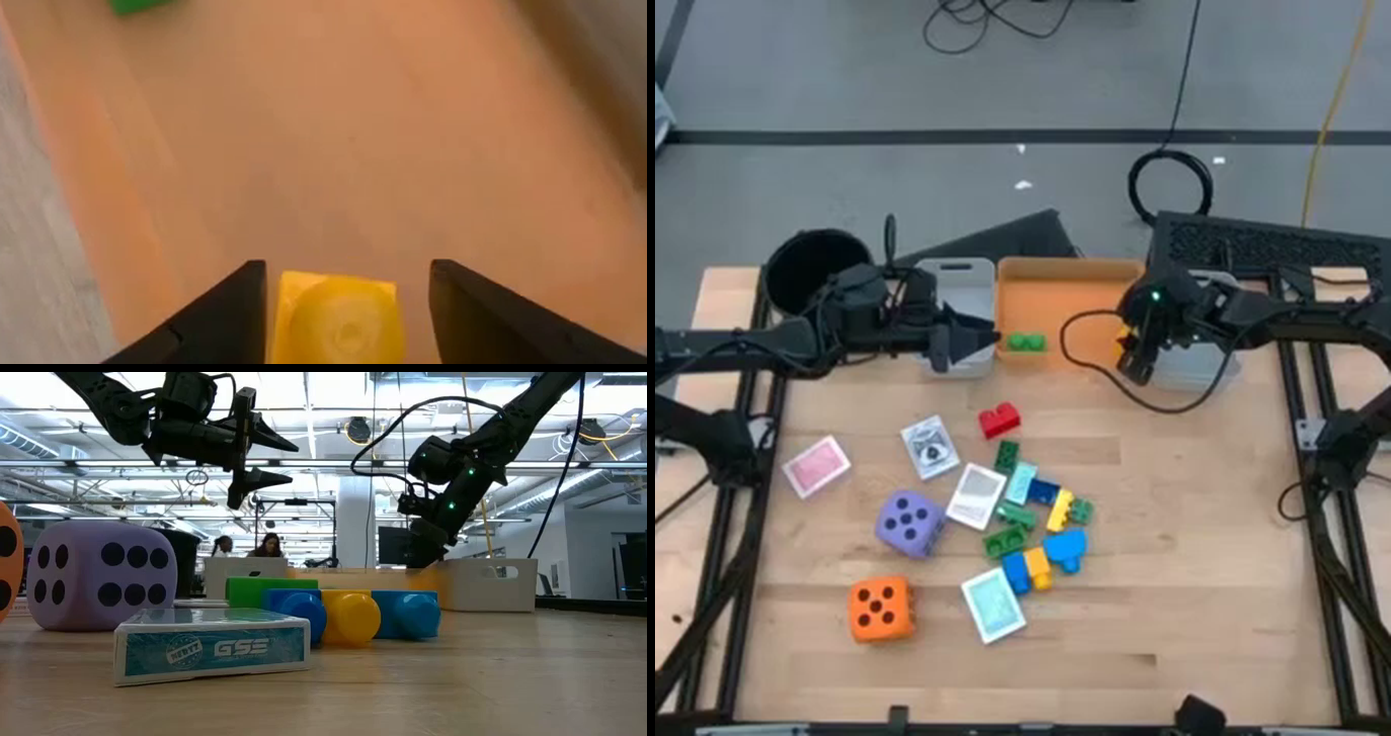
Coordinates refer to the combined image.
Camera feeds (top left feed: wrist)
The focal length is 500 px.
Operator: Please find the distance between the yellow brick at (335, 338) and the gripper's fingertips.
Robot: 0.014 meters
